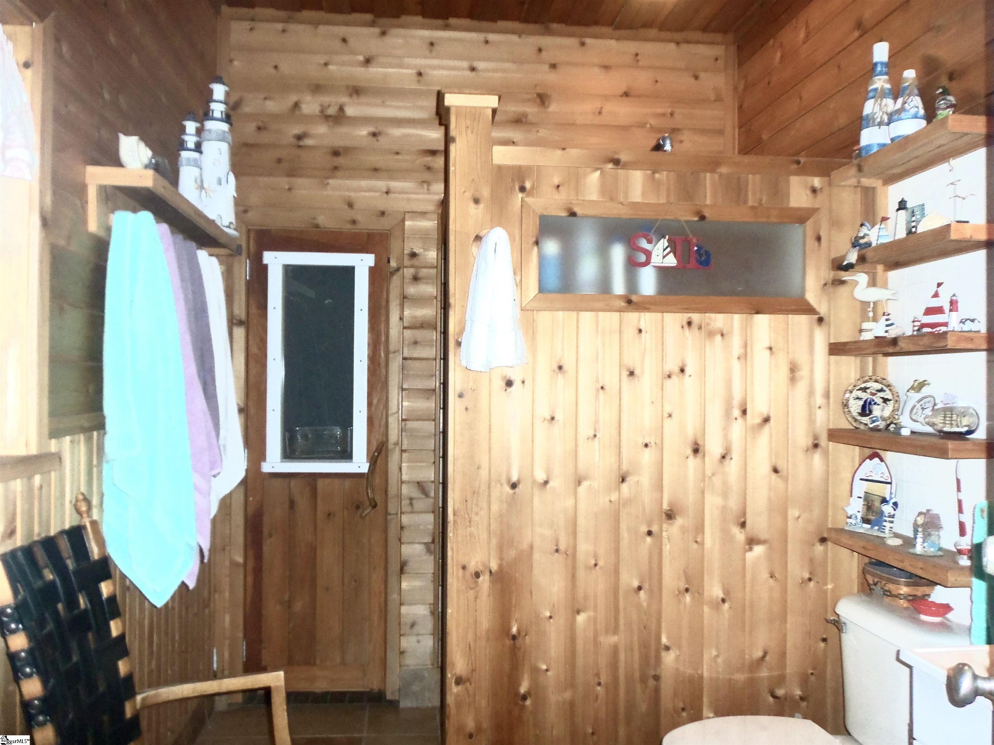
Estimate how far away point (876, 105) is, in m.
2.27
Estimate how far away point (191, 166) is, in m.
2.55
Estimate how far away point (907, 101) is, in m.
2.14
